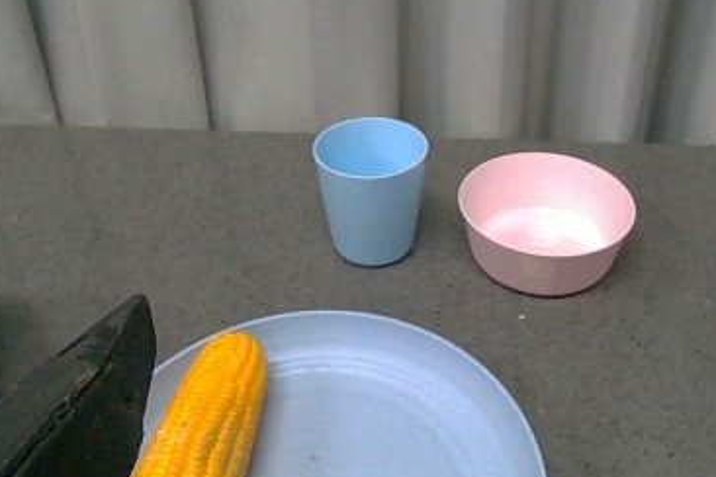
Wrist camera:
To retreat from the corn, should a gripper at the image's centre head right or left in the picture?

right

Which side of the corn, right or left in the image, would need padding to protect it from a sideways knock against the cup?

right

